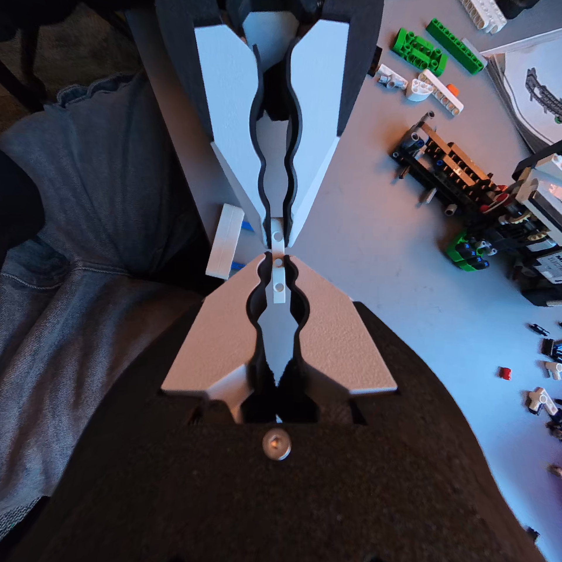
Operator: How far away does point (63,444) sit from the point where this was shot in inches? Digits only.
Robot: 8.6
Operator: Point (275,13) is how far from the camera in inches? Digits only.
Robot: 4.3
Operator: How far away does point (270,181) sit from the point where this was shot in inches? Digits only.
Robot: 7.5
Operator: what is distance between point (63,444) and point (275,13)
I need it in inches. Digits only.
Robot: 14.1
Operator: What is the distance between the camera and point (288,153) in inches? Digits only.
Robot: 4.9
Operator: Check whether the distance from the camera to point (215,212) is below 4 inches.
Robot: No
